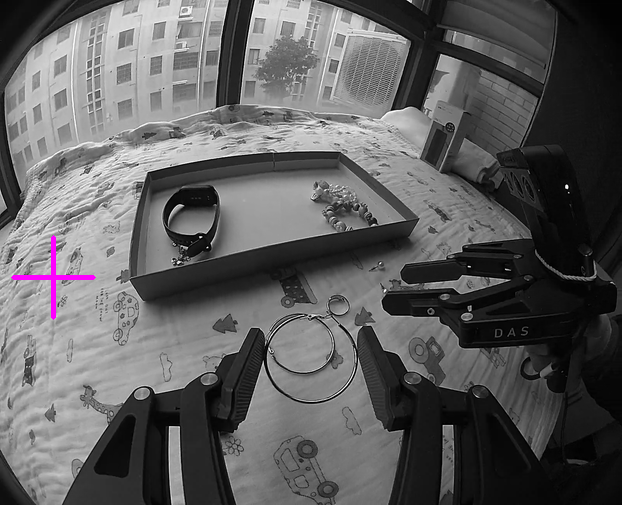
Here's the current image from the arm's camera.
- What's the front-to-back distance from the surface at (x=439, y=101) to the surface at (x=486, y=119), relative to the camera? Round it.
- 41 centimeters
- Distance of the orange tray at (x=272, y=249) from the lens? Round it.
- 19 centimeters
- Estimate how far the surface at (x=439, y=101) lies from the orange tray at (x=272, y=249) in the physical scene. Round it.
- 55 centimeters
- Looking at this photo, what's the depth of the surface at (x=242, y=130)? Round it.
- 43 centimeters
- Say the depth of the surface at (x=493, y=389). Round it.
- 15 centimeters
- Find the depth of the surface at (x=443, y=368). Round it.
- 17 centimeters
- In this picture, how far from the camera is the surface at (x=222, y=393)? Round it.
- 7 centimeters
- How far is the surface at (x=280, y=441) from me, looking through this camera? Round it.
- 12 centimeters
